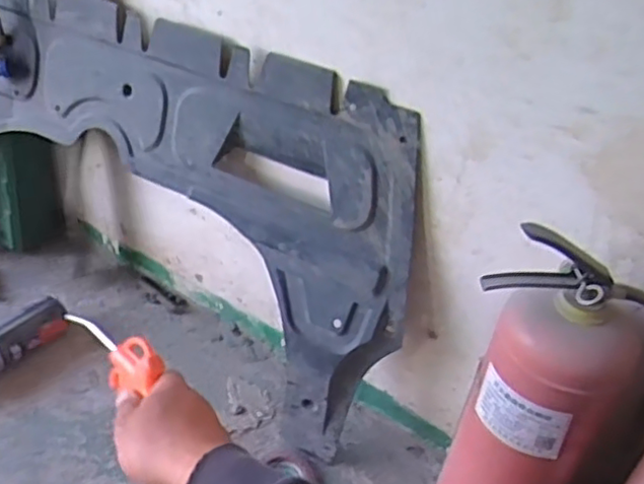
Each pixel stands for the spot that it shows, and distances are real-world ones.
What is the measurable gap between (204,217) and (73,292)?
302 millimetres

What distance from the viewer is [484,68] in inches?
26.39

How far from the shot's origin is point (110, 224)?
3.786 feet

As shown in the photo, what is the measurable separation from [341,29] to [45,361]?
0.690 metres

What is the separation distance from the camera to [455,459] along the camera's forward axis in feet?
2.624

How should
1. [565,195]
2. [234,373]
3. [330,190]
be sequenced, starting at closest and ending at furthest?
[565,195], [330,190], [234,373]

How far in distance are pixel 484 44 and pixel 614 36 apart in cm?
11.8

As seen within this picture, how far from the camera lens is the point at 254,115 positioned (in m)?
0.832

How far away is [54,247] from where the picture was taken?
47.10 inches

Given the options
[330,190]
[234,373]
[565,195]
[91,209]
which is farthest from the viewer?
[91,209]

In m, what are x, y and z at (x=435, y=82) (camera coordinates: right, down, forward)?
(0.122, -0.171, 0.702)

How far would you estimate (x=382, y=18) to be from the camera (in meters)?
0.700

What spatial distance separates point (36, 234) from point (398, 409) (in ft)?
2.333

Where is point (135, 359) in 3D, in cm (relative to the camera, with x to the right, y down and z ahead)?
(-16.5, 10.4, 57.8)

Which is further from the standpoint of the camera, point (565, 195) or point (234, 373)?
point (234, 373)

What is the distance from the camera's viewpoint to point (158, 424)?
0.480 m

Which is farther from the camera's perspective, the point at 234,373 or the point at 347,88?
the point at 234,373

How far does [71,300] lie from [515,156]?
0.779 metres

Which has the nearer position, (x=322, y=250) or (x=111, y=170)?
(x=322, y=250)

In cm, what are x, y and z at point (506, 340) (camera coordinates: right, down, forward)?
(17.5, 9.3, 64.1)

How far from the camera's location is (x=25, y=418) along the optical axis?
0.934 meters

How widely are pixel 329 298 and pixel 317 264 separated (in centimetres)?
4.6

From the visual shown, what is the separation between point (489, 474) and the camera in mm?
756
